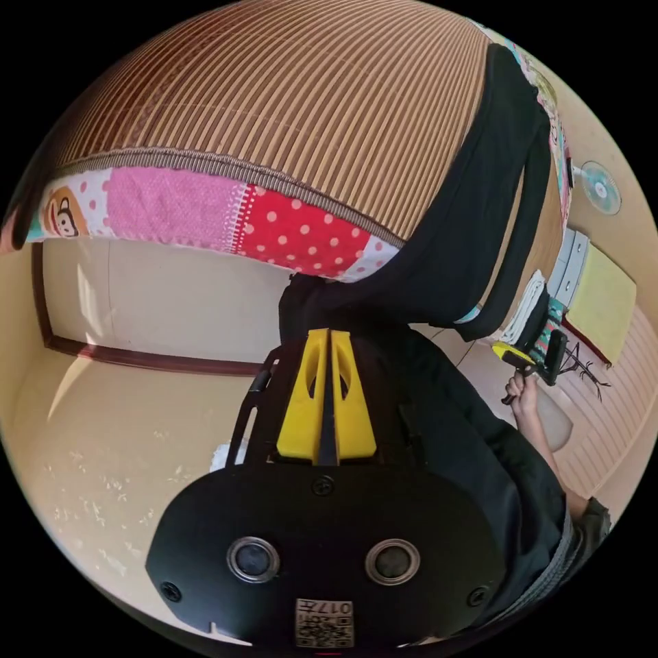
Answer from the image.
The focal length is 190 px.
(1) Give me the depth of the surface at (x=431, y=249). In inches, please.
Solution: ~7.1 inches
(2) How far back from the lens is the surface at (x=279, y=441)? In inches, please.
Solution: ~2.4 inches
(3) What depth would a depth sensor at the camera report for the surface at (x=345, y=177)? In inches, please.
Solution: ~4.8 inches
(4) Measure how far the surface at (x=431, y=249) and the surface at (x=345, y=177) are from each other. In inches, please.
Solution: ~4.6 inches
(5) Need depth of the surface at (x=291, y=214) from the camera. In inches, please.
Solution: ~5.2 inches
(6) Can you tell how far the surface at (x=294, y=260) is from the camera? In inches, please.
Solution: ~6.8 inches
(7) Which object, the surface at (x=253, y=184) or the surface at (x=392, y=273), has more distance to the camera?
Solution: The surface at (x=392, y=273)
(8) What distance is there between the surface at (x=294, y=260) and the surface at (x=253, y=184)? In inches, please.
Solution: ~3.1 inches
